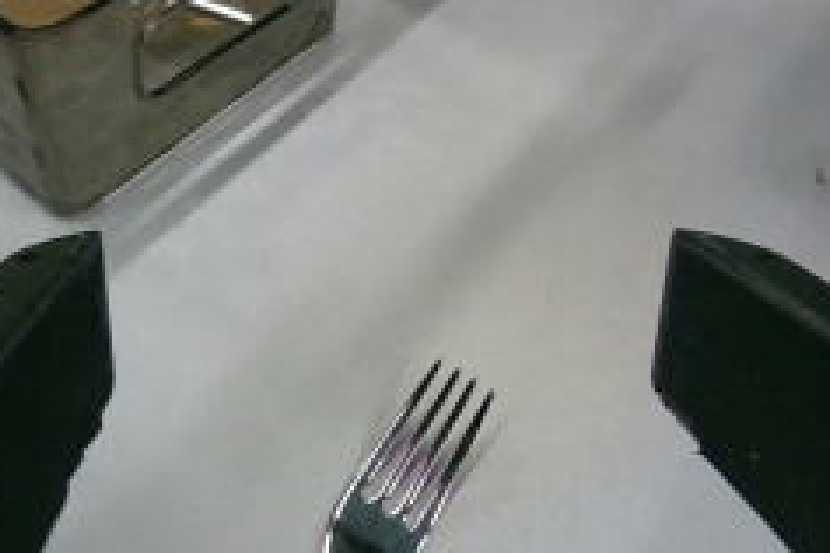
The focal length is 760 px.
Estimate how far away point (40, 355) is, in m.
0.078
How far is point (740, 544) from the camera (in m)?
0.207
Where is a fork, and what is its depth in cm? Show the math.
Location: (393, 498)
Endpoints: (349, 490), (428, 535)
Apparent size = √((428 − 349)² + (535 − 490)²) = 91 px
True size ≈ 2.3 cm
Depth = focal length × true size ÷ apparent size = 760 × 2.3 ÷ 91 = 19.2 cm
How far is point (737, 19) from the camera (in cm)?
37.3
